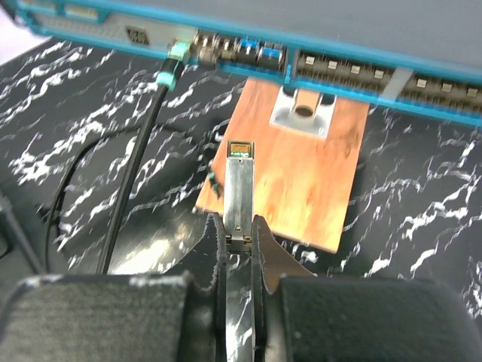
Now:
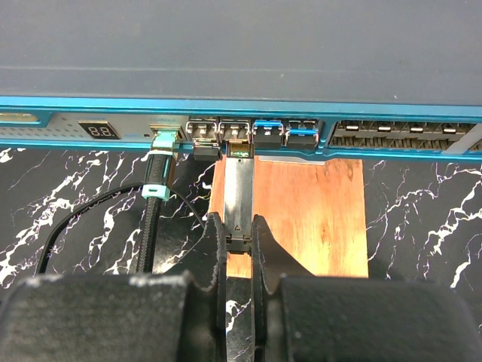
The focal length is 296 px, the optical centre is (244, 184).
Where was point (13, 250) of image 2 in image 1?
[50, 156]
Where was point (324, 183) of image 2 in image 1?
[321, 155]
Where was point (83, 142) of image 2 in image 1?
[123, 45]
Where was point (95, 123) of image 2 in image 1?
[136, 28]
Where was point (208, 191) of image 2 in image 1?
[219, 141]
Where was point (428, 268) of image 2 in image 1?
[396, 247]
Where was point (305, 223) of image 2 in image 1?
[295, 185]
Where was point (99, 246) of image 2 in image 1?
[119, 166]
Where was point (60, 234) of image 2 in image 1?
[89, 150]
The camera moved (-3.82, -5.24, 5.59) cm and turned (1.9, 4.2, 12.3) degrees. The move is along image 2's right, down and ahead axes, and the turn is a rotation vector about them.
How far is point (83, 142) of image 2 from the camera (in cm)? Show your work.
In image 1: (123, 45)
Lens distortion: small
With the camera's turn undone = (123, 45) rotated by (-1.9, -4.2, -12.3) degrees = (72, 84)
Parallax in y = 84 - 142 = -58 px
Pixels from centre = 84 - 184 = -100 px
Depth = (focal length × move down - pixels from centre × move ahead) / parallax = (296 × (-5.24) - (-100) × 5.59) / (-58) = (-1551.04 - (-559)) / (-58) = -992.04 / (-58) = 17.1 cm
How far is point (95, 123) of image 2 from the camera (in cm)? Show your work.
In image 1: (136, 28)
Lens distortion: small
With the camera's turn undone = (136, 28) rotated by (-1.9, -4.2, -12.3) degrees = (82, 64)
Parallax in y = 64 - 123 = -59 px
Pixels from centre = 64 - 184 = -120 px
Depth = (focal length × move down - pixels from centre × move ahead) / parallax = (296 × (-5.24) - (-120) × 5.59) / (-59) = (-1551.04 - (-670.8)) / (-59) = -880.24 / (-59) = 14.9 cm
